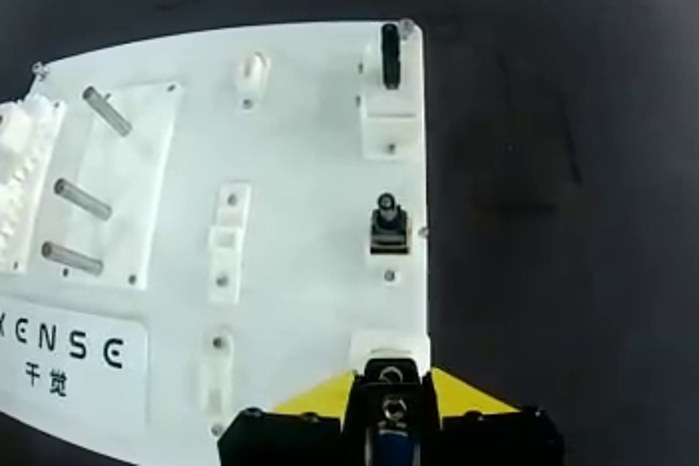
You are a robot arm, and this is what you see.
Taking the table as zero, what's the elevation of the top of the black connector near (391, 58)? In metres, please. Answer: 0.058 meters
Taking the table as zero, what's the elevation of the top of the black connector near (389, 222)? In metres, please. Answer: 0.036 meters
